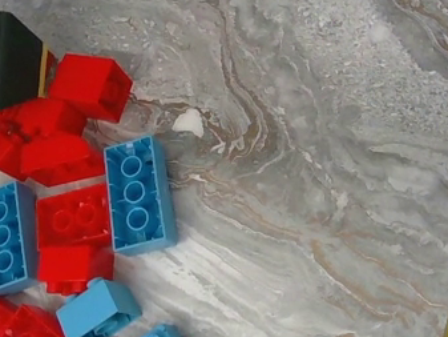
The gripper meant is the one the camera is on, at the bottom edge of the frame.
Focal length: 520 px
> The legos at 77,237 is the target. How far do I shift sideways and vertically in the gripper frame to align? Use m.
0.063 to the left; 0.113 down
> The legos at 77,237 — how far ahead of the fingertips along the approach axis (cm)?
17.8
